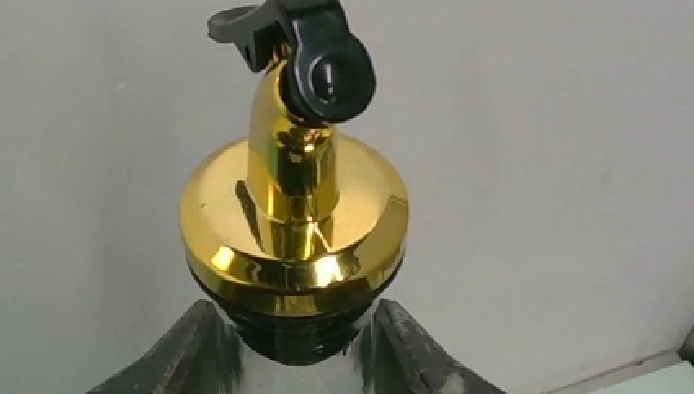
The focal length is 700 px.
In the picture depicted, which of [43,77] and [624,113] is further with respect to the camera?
[624,113]

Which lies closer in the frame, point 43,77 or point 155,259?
point 43,77

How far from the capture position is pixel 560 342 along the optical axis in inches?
19.90

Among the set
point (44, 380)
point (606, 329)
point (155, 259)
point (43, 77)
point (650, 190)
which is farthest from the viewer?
point (606, 329)

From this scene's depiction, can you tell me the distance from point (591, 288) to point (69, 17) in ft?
1.22

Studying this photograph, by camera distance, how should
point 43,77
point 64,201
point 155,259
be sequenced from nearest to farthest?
point 43,77 < point 64,201 < point 155,259

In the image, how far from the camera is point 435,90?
1.004 ft

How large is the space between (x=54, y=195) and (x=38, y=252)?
0.103 feet

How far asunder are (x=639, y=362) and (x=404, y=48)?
0.40m

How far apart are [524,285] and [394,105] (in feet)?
0.62

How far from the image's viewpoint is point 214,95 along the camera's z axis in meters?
0.27

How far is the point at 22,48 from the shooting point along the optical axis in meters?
0.23

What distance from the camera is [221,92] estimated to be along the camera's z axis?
0.871 feet

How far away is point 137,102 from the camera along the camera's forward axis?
25.4cm

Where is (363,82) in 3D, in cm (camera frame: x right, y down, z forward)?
(0.2, -1.4, 9.0)

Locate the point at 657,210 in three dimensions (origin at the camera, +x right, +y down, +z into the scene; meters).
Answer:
(0.187, 0.009, 0.437)

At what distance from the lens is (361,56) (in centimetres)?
8.9

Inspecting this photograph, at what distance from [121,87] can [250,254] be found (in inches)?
6.32

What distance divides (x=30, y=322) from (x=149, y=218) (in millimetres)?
77

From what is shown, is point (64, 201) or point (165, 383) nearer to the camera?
point (165, 383)

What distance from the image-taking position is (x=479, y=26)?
0.29 meters

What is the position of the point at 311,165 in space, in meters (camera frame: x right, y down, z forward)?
(-0.005, -0.004, 0.103)

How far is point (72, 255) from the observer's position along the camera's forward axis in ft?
0.95
